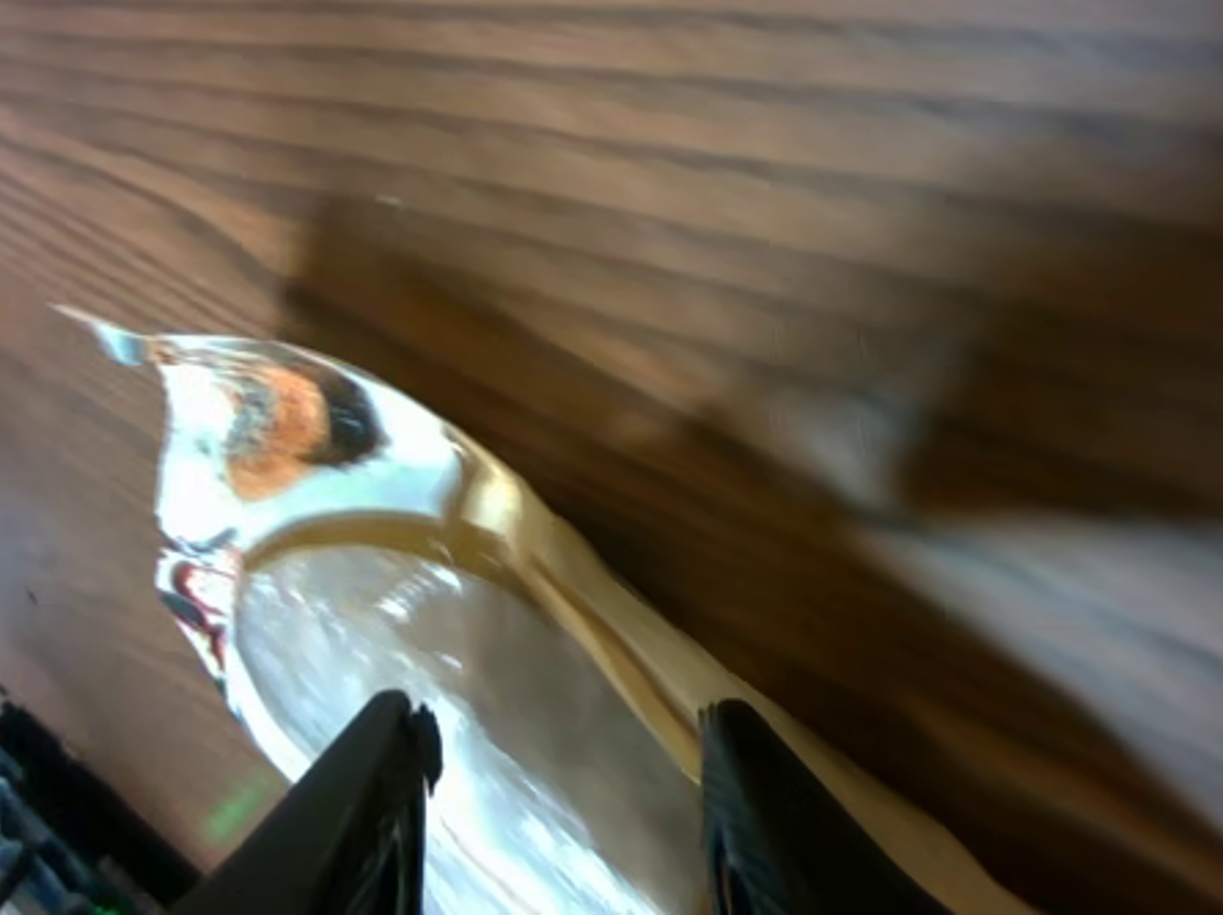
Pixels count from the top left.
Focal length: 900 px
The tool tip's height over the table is 1.4 in.
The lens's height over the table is 3.3 in.
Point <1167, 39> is 0.0 in above the table.
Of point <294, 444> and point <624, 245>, point <294, 444> is higher.
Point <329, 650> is 1.4 in above the table.
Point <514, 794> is 1.4 in above the table.
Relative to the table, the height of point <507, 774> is 1.4 in.
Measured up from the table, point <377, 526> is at 1.0 in.
